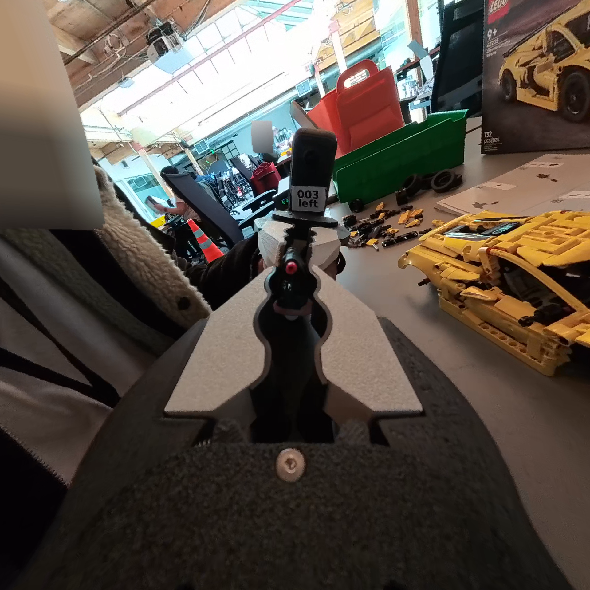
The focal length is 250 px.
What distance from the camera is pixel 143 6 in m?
3.330

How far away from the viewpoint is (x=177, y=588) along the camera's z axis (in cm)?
3.6

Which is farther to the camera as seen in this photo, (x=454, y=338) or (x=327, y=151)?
(x=327, y=151)

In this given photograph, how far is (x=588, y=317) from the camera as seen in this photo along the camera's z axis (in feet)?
0.479

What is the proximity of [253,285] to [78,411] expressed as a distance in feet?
0.696

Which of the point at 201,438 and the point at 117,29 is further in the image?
the point at 117,29

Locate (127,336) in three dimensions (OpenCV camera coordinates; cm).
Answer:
(-19.0, 4.7, 28.1)

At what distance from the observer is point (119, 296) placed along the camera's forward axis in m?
0.268

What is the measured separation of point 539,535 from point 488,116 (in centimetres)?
66.7

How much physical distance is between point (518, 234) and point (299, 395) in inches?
8.95

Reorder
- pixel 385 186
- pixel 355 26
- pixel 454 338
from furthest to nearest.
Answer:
pixel 355 26, pixel 385 186, pixel 454 338

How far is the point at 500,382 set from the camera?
0.181 metres

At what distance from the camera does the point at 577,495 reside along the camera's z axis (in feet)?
0.412

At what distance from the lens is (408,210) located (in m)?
0.484

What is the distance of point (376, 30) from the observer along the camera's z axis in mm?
4758

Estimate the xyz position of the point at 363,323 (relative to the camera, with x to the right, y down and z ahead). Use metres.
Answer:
(0.026, 0.011, 0.092)

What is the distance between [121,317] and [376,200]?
578 millimetres
